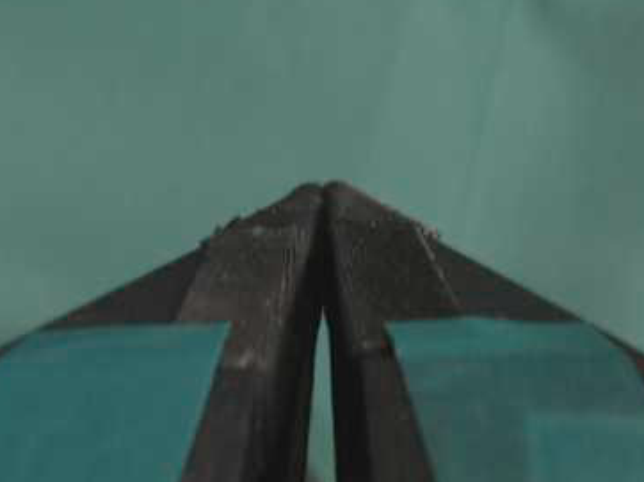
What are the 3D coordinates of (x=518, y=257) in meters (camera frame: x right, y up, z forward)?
(0.078, -0.006, 0.460)

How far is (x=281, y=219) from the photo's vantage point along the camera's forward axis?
0.493ft

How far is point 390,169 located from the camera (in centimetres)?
44.8

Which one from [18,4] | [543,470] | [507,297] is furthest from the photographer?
[18,4]

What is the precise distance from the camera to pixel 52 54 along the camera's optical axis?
424mm

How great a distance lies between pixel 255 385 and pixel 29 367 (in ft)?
0.07

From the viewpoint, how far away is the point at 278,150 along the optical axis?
0.44 m

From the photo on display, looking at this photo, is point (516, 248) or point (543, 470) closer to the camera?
point (543, 470)

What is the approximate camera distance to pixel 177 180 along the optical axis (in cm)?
43.6

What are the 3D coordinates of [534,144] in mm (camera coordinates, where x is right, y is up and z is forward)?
(84, 38, 455)

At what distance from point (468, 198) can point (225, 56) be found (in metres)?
0.11

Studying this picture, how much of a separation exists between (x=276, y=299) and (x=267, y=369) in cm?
1.5

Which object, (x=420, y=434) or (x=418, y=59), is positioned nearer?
(x=420, y=434)

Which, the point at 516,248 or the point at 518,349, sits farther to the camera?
the point at 516,248

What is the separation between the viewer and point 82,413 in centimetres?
9.7

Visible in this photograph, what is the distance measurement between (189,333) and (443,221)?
0.35 m

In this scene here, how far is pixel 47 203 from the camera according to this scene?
43.0 cm

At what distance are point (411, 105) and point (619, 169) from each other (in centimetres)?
8.8

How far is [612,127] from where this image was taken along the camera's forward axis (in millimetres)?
459

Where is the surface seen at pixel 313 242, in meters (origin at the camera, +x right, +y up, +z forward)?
(-0.001, 0.000, 0.148)

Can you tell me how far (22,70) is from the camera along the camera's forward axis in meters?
0.42

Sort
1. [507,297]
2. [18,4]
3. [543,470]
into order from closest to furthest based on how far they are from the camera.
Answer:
[543,470]
[507,297]
[18,4]

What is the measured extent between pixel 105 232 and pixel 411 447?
1.157ft
